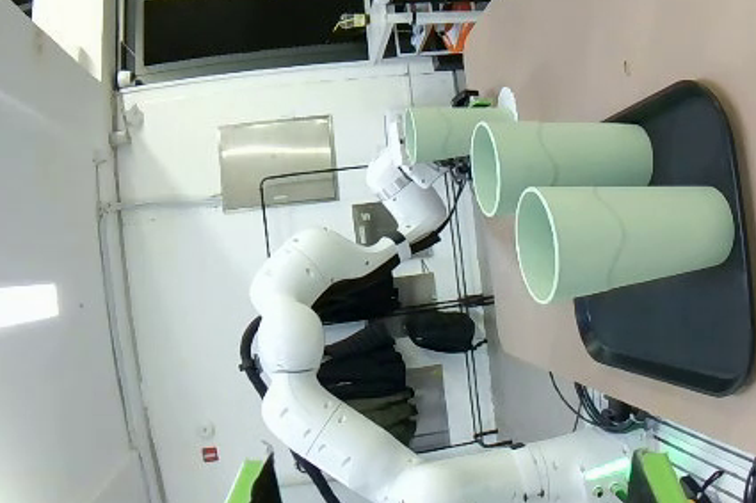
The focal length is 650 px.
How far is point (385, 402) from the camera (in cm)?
405.0
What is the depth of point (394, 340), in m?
4.13
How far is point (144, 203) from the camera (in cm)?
391.1
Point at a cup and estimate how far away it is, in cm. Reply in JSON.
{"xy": [605, 237], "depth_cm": 43.8}
